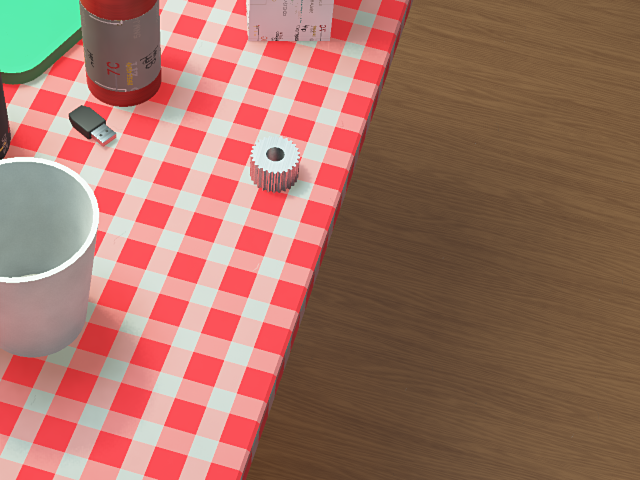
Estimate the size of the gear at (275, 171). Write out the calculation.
True size ≈ 3.6 cm
Edge pixels: (275, 136), (275, 192)
Size in pixels = 192 - 136 = 56 px
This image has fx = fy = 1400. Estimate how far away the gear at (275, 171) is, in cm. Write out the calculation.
Distance from the camera = focal length · true size / size in pixels = 1400 · 3.6 / 56 = 90.0 cm
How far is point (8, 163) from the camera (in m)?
0.78
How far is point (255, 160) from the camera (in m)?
0.89
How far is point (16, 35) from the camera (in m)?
0.96
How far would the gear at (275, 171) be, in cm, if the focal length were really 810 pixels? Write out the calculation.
Distance from the camera = focal length · true size / size in pixels = 810 · 3.6 / 56 = 52.1 cm
